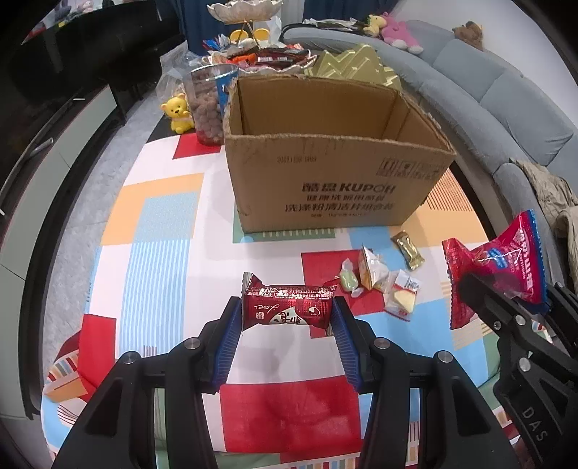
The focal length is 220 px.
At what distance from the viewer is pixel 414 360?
0.219 ft

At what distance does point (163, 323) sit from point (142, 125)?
5.043 ft

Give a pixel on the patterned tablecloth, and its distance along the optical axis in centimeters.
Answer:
(162, 224), 28.8 centimeters

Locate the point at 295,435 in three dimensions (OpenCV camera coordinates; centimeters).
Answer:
(1.0, 20.4, 17.2)

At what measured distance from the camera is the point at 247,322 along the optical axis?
113 mm

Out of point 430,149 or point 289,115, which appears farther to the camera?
point 289,115

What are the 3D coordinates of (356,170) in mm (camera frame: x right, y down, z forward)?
(64, -69, 189)

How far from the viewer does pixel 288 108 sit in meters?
0.262

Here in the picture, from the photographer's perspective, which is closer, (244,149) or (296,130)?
(244,149)

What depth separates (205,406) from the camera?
0.183m

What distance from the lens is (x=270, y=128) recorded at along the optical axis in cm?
29.0

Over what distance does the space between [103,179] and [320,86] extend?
4.150ft

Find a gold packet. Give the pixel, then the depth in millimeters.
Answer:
(408, 250), 270 millimeters

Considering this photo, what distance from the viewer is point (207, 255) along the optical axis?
10.55 inches

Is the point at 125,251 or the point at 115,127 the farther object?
the point at 115,127

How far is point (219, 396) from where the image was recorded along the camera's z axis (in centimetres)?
19.1

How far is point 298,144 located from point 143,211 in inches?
10.83

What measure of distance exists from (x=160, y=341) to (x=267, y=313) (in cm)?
19.0

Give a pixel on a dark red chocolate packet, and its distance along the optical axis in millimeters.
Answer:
[287,307], 109 millimeters

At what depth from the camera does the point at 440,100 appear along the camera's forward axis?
743 mm
